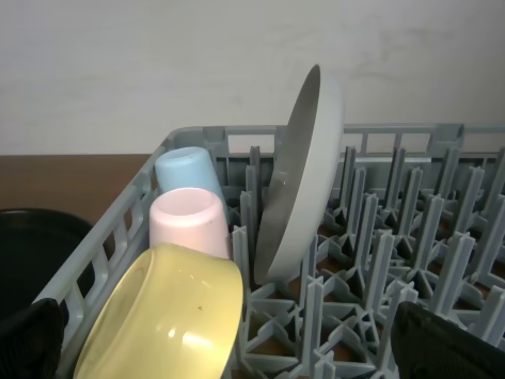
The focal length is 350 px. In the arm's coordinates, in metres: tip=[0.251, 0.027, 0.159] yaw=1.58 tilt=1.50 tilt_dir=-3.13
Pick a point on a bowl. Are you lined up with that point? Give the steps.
Bowl: at (171, 319)
Where the gripper would land if lowered vertically: below the picture
Error right in the picture ~ -0.030 m
Error up in the picture ~ 0.046 m
Picture right, in the arm's axes = (cos(yaw), sin(yaw)) = (cos(1.58), sin(1.58)) = (-0.009, 1.000)
Picture up, in the arm's axes = (-sin(yaw), cos(yaw)) = (-1.000, -0.009)
Move = error right * picture right + error up * picture up = -0.030 * (-0.009, 1.000) + 0.046 * (-1.000, -0.009) = (-0.046, -0.030) m
Target = tip + move = (0.251, 0.027) + (-0.046, -0.030) = (0.205, -0.003) m
Distance to move = sqrt((-0.046)**2 + (-0.030)**2) = 0.055 m
Lined up (within 0.02 m)? 0.055 >= 0.02, so no
